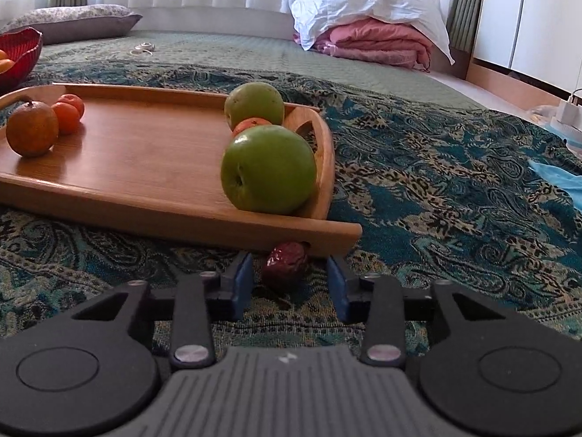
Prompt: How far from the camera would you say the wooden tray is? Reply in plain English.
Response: Relative to the camera, the wooden tray sits at a depth of 24.0cm.

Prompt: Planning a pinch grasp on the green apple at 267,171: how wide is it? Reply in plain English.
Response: The green apple at 267,171 is roughly 5.7cm across.

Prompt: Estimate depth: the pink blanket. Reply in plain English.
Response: The camera depth at the pink blanket is 126.8cm.

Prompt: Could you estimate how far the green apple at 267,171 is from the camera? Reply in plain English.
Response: Seen from the camera, the green apple at 267,171 lies at a depth of 18.2cm.

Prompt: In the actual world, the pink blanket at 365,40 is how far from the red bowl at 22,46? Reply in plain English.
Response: The 3D distance between the pink blanket at 365,40 and the red bowl at 22,46 comes to 121.9cm.

